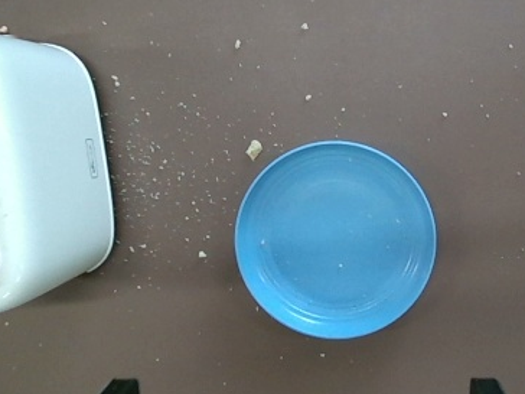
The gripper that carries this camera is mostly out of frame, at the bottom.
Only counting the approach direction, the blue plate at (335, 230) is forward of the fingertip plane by 40.0 centimeters.
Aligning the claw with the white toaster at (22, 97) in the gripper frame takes 23.8 centimeters left and 10.2 centimeters up.
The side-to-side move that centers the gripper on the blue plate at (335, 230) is 0.2 centimeters right.
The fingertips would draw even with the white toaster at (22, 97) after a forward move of 27.4 centimeters.
